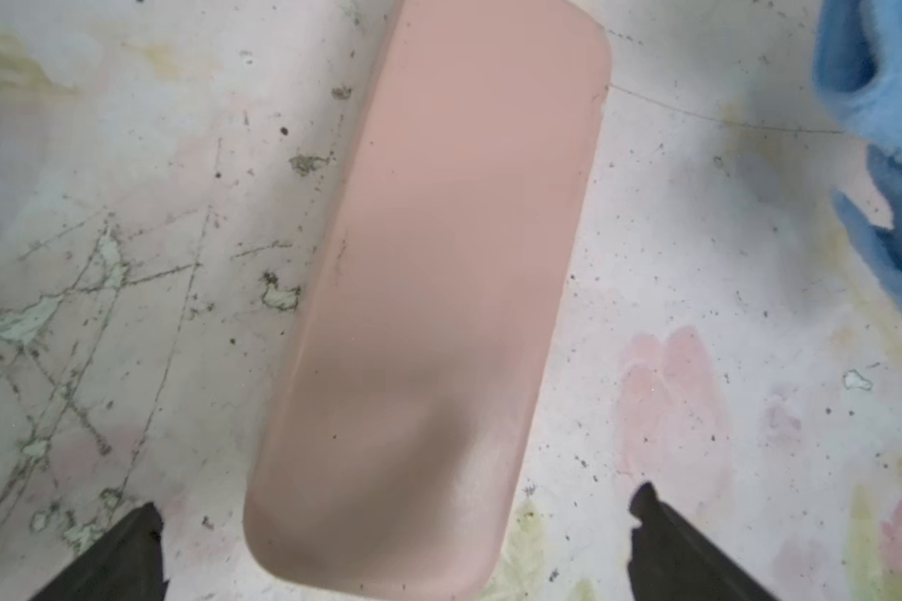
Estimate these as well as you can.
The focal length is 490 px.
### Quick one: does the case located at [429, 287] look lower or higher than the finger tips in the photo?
Higher

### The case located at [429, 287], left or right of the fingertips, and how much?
Right: 0.7 cm

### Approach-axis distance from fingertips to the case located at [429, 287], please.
4.8 cm

